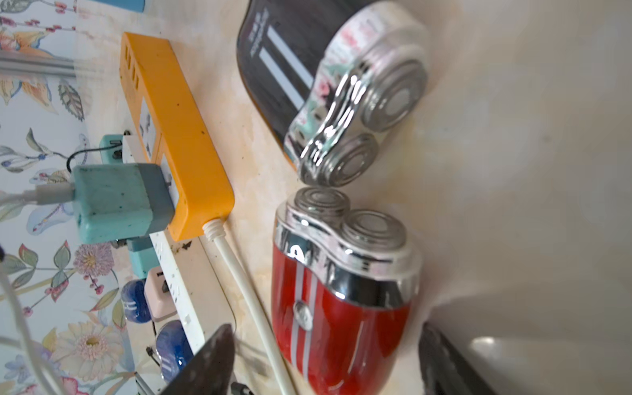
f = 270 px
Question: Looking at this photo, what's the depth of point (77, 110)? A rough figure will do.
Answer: 28 in.

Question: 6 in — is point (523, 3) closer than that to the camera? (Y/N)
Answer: Y.

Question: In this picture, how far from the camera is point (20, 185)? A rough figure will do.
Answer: 24 in.

